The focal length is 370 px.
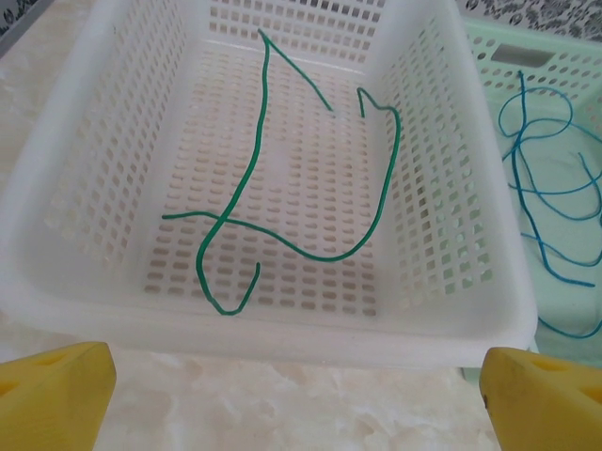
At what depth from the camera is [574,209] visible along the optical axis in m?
0.380

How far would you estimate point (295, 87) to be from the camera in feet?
1.221

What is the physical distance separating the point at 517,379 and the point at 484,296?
14.3 centimetres

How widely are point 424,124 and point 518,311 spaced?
6.69 inches

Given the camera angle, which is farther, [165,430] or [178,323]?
[165,430]

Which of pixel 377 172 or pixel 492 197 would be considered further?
pixel 377 172

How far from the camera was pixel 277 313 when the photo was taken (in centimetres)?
26.5

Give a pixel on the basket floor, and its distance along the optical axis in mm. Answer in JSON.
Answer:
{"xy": [310, 160], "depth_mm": 336}

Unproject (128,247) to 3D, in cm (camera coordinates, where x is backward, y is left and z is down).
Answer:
(-25.5, 11.5, 1.3)

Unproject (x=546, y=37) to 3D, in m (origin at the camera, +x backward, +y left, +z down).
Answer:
(-0.370, -0.254, -0.194)

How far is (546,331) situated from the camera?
308 mm

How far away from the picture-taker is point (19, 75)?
0.319 meters

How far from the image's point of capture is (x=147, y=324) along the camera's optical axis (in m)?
0.151

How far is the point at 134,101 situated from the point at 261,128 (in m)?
0.114

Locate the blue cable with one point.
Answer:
(523,104)

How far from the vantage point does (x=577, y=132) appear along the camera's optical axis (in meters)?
0.438

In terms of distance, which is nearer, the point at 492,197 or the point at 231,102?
the point at 492,197

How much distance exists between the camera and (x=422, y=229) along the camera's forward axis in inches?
10.76

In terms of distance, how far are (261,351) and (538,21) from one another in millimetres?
534
